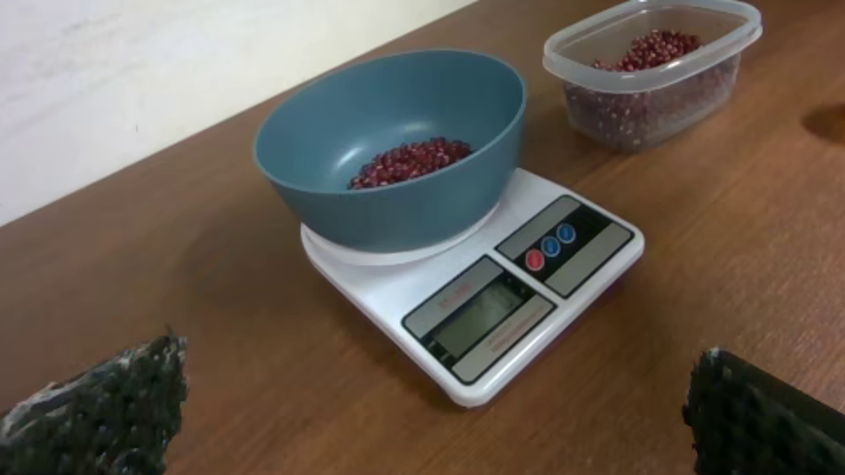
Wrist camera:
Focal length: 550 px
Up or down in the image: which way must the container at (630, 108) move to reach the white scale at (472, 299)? Down
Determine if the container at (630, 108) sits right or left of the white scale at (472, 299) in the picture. Right
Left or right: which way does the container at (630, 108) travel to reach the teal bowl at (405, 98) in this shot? Left
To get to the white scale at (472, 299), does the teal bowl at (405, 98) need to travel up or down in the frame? Down
